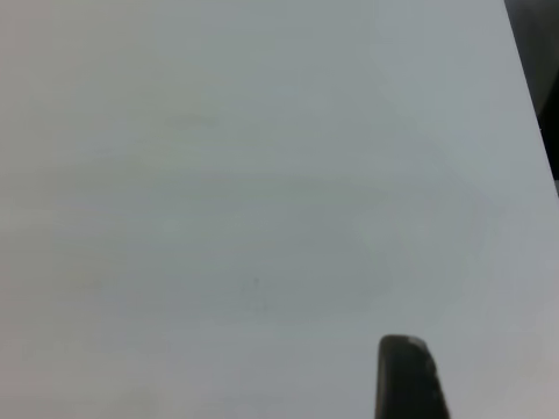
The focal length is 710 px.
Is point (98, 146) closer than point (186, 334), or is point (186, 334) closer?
point (186, 334)

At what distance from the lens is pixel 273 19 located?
2.042 feet

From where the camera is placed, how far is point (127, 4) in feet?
2.028

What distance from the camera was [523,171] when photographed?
56.1 cm

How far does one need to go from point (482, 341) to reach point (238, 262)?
0.176 m

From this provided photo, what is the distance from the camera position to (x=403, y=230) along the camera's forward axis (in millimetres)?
527

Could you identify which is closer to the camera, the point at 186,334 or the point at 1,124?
the point at 186,334

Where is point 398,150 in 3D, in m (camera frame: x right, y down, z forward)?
(0.094, -0.047, 0.563)

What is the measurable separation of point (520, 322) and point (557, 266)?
56 millimetres

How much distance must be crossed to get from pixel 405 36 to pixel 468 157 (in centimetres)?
13.2

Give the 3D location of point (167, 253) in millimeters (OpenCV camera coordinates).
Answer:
(-80, 32, 504)

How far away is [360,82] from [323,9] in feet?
0.287

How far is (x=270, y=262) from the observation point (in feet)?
1.660

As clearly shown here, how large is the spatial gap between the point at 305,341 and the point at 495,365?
128mm

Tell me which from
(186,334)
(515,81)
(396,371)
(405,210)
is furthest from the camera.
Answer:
(515,81)

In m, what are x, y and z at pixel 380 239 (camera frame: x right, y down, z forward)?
(0.074, 0.022, 0.522)

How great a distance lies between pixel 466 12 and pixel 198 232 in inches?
12.90

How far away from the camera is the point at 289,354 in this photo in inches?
18.66

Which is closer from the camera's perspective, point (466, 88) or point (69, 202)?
point (69, 202)

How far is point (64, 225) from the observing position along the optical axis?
508mm

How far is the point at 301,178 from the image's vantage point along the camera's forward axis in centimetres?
54.3

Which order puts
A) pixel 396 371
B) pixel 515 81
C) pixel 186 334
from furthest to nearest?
1. pixel 515 81
2. pixel 186 334
3. pixel 396 371

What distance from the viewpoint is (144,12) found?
24.22 inches
